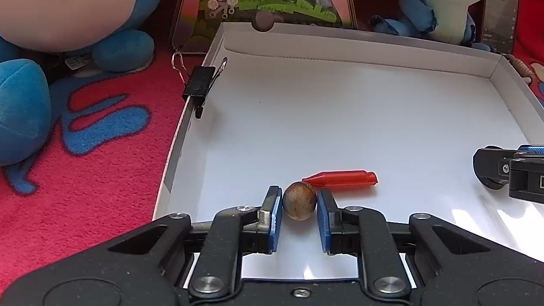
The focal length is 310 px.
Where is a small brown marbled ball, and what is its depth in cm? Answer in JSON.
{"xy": [299, 202], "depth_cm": 15.7}
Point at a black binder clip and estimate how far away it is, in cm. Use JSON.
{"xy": [200, 85], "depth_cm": 19.2}
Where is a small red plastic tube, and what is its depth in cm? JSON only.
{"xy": [341, 180], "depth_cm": 18.1}
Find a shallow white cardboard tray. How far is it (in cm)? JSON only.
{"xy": [357, 54], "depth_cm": 28.6}
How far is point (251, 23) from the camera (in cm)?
26.8
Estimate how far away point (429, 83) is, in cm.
28.4
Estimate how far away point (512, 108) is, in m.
0.270
